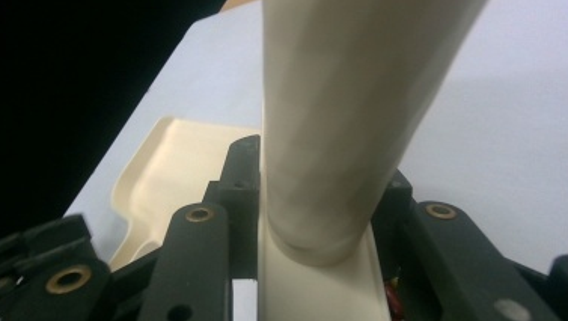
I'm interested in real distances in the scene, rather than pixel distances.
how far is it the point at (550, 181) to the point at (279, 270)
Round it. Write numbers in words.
Twelve centimetres.

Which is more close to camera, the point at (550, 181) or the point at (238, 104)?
The point at (550, 181).

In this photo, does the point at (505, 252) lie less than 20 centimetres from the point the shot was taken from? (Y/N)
Y.

